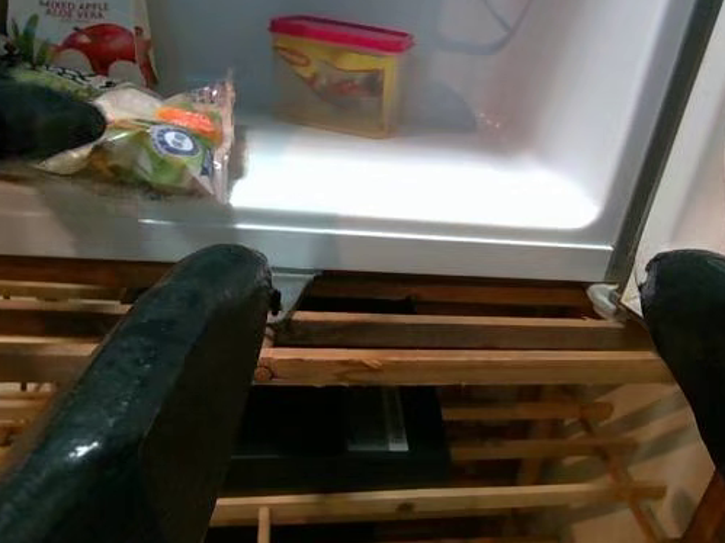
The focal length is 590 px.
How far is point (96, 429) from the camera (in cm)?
5.5
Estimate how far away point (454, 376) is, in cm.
29.6
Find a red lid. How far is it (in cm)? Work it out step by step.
Location: (311, 28)
Endpoints: (271, 21), (412, 45)
Size in the image = sqrt((412 - 271)^2 + (45 - 21)^2) = 143 px
True size: about 9.7 cm
Distance = focal length * true size / size in the image = 590 * 9.7 / 143 = 40.0 cm
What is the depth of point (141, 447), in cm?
5.6
